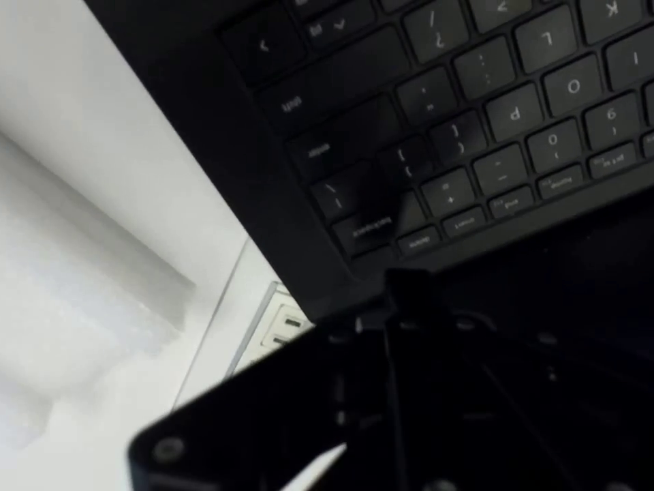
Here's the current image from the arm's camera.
**How far away from the viewer does the spot at pixel (325, 287) sit in centimeters? Just the number.**
19.8

**The backspace key at (367, 232) — depth in centimeters? Just the number.**
18.8

**Please estimate how far the backspace key at (367, 232) lies from the spot at pixel (325, 287). Measure in centimeters. Just the number.**
2.9

**Camera-to-spot at pixel (266, 169) range in centimeters? Just the number.**
16.8

**Is it the spot at pixel (197, 300) or the spot at pixel (594, 30) that's farther from the camera?**
spot at pixel (197, 300)

**how far the spot at pixel (266, 169) from the spot at pixel (276, 69)
Measure in centimeters. Just the number.**
3.3

